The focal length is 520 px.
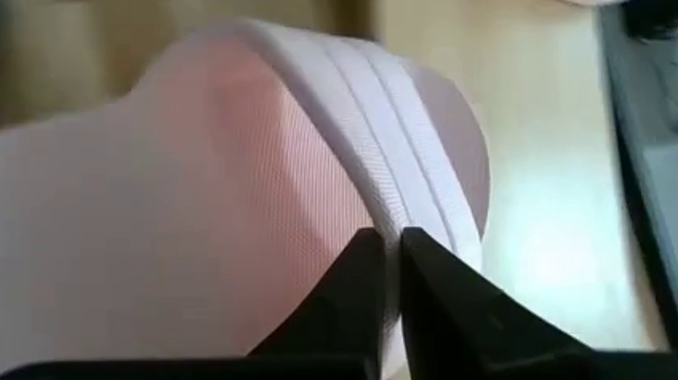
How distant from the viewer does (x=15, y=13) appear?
182 millimetres

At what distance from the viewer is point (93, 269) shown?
0.161 meters

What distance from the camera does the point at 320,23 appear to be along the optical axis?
0.866 feet

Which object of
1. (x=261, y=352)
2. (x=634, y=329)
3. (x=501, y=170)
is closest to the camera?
(x=261, y=352)

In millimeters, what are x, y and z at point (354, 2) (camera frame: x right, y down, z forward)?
(9, -104, 280)

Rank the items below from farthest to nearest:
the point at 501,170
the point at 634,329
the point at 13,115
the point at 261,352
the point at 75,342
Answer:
the point at 634,329, the point at 501,170, the point at 13,115, the point at 75,342, the point at 261,352

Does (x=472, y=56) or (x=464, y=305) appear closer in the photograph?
(x=464, y=305)

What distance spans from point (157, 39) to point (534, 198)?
0.657 feet

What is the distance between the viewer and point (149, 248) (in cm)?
16.2

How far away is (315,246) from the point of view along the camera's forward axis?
0.459ft

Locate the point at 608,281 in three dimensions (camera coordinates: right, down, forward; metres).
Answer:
(0.158, 0.054, 0.302)

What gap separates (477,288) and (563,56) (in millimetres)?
285

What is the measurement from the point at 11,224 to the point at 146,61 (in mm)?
82

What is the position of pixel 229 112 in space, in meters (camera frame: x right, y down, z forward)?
(-0.031, -0.022, 0.145)

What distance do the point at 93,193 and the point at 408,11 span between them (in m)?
0.156

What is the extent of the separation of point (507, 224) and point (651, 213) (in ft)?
0.787

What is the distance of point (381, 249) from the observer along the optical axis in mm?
96

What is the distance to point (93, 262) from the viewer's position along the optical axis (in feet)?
0.530

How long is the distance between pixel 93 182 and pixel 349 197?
88 mm

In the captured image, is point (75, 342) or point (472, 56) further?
point (472, 56)

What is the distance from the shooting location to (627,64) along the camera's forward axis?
2489mm

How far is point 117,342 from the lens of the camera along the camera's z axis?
0.156 meters

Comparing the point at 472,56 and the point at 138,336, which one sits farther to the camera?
the point at 472,56
